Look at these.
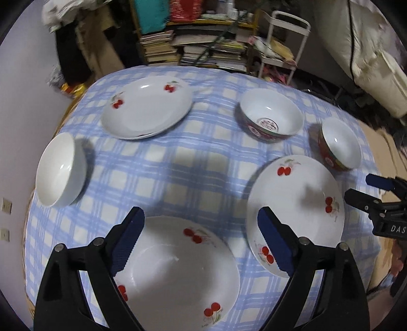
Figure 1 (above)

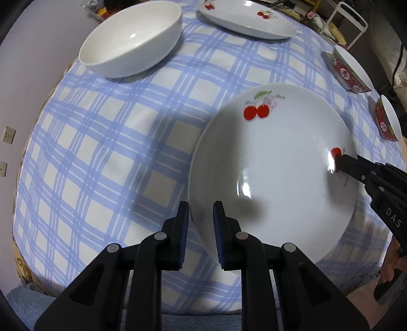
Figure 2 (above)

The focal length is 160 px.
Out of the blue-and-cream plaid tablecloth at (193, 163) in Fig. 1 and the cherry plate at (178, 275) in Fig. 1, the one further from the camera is the blue-and-cream plaid tablecloth.
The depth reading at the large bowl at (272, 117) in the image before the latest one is 27.5 centimetres.
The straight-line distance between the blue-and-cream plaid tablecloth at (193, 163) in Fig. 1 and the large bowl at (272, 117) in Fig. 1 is 18.1 centimetres.
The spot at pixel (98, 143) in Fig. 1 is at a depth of 25.5 centimetres.
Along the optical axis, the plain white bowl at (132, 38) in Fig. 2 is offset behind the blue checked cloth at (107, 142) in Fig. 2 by 2.3 centimetres.
